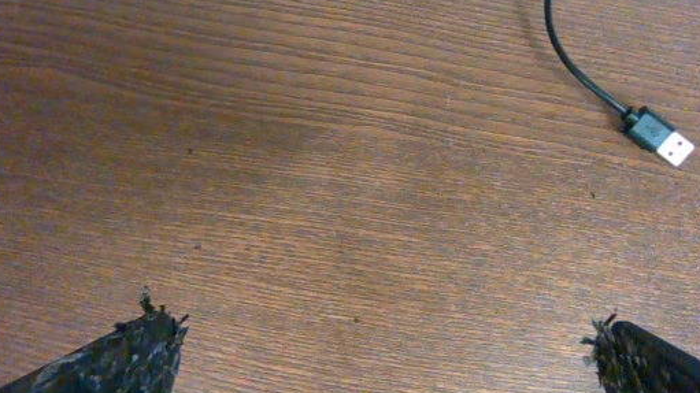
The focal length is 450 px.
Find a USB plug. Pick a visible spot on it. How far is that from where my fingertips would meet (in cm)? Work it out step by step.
Where the fingertips would meet: at (395, 341), depth ≈ 9.5 cm
USB plug: at (650, 129), depth ≈ 20.6 cm
Ahead = object depth - fingertip depth = 20.6 - 9.5 = 11.1 cm
Right of the fingertips ≈ 11.7 cm
Down from the fingertips ≈ -5.9 cm
Straight-line distance = sqrt(ahead^2 + right^2 + down^2) = sqrt(11.1^2 + 11.7^2 + (-5.9)^2) = 17.2 cm
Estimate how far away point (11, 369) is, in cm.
17.2
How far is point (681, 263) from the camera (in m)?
0.200
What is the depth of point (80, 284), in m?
0.180
